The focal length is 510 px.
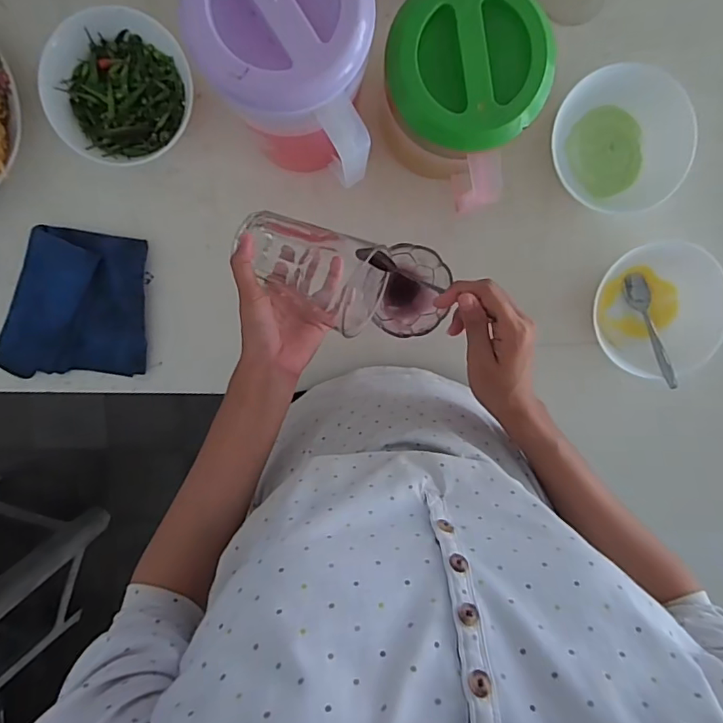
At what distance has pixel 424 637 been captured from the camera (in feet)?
0.741

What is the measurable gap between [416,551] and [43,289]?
50.3 cm

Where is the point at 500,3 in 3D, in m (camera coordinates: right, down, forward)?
(0.110, -0.284, 0.406)

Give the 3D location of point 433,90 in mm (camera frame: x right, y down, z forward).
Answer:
(59, -219, 415)

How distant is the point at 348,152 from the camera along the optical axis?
0.390 m

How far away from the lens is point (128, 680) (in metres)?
0.262

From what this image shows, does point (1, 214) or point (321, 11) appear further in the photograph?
point (1, 214)

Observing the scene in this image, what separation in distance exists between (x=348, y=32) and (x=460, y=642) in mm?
363

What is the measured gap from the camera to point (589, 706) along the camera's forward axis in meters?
0.209

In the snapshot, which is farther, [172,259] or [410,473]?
[172,259]

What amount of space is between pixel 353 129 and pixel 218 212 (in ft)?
0.771

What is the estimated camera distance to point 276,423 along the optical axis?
405 mm

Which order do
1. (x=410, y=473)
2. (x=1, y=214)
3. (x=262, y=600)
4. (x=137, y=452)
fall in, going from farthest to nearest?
1. (x=137, y=452)
2. (x=1, y=214)
3. (x=410, y=473)
4. (x=262, y=600)

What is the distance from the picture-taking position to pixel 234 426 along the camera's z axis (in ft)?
1.303

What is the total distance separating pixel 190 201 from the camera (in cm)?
55.3

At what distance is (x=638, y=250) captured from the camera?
523 mm

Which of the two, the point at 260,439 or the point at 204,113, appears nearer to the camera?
the point at 260,439

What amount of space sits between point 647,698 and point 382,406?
264 millimetres

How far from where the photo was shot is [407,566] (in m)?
0.257

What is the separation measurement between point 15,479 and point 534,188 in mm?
1512

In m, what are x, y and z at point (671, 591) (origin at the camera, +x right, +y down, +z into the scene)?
(0.233, 0.173, 0.383)

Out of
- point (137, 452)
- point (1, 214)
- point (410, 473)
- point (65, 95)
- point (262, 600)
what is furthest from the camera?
point (137, 452)

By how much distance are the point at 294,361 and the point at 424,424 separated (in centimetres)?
11.7
